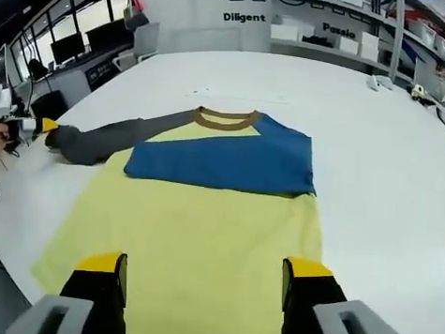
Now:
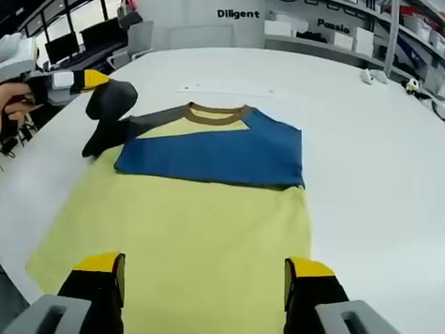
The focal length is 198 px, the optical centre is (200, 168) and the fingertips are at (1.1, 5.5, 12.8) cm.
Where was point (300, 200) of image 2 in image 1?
[311, 208]
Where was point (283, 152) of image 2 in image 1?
[293, 159]
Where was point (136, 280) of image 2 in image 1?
[141, 284]
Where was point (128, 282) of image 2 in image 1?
[131, 284]
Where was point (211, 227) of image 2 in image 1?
[222, 233]
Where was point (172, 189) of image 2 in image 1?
[183, 194]
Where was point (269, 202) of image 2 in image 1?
[280, 209]
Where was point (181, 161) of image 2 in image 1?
[192, 166]
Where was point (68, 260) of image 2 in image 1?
[74, 262]
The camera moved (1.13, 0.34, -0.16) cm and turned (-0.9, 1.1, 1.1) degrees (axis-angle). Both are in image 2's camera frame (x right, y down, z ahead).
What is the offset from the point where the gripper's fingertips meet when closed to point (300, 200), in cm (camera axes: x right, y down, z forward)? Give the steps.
In image 1: (311, 208)
Lens distortion: too large to triangulate
Estimated depth ≈ 22.6 cm
Right of the camera ≈ 12.7 cm
Down from the camera ≈ 4.1 cm
From the fingertips = (right, down, depth) − fingertips = (12.7, 4.1, 22.6) − (1.1, 5.5, 12.8) = (11.6, -1.4, 9.8) cm
Between the fingers? no
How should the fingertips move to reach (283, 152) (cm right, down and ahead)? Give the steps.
In image 1: (293, 159)
Lens distortion: small
Without the rotation = (293, 159) rotated by (0.9, -1.1, -1.1) degrees = (288, 154)
Parallax in x = 288 − 283 = 5 px, too small to triangulate
Estimated depth ≈ 28.9 cm
Right of the camera ≈ 12.9 cm
Down from the camera ≈ -2.5 cm
From the fingertips = (right, down, depth) − fingertips = (12.9, -2.5, 28.9) − (1.1, 5.5, 12.8) = (11.8, -8.0, 16.1) cm
Between the fingers? no
